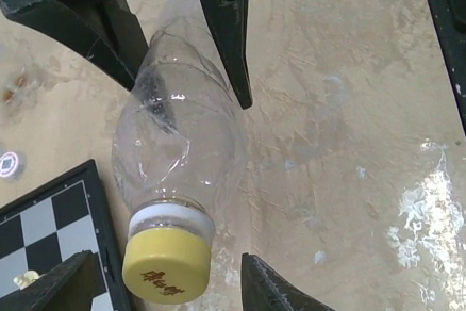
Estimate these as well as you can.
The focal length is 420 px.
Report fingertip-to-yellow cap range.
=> roughly 0.018 meters
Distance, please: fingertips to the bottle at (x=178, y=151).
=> roughly 0.042 meters
